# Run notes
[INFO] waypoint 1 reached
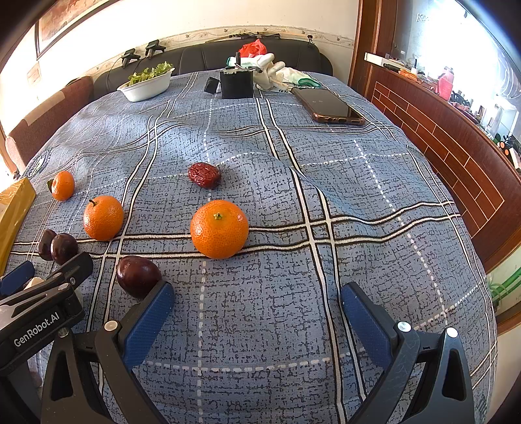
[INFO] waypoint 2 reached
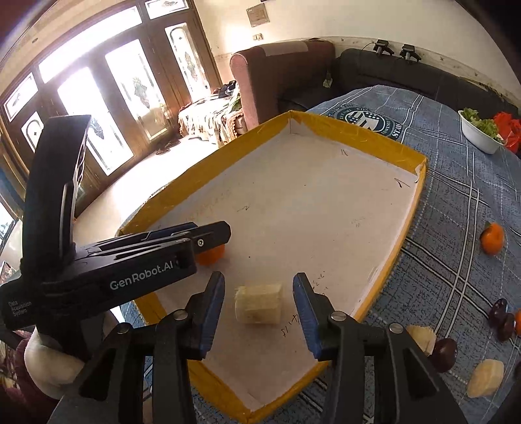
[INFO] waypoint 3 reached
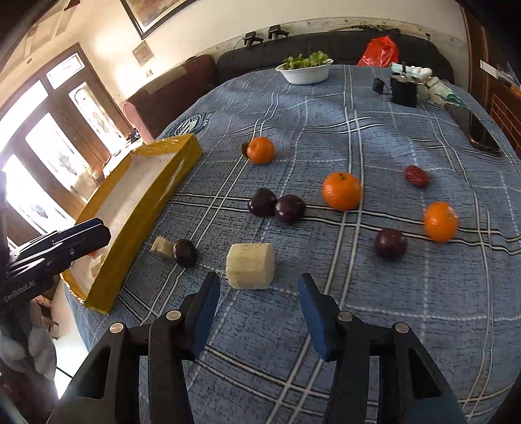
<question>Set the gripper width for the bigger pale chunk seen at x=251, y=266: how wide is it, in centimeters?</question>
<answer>Roughly 3.8 centimetres.</answer>
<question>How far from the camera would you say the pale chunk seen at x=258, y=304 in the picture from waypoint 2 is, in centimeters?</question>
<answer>13.5 centimetres or so.</answer>
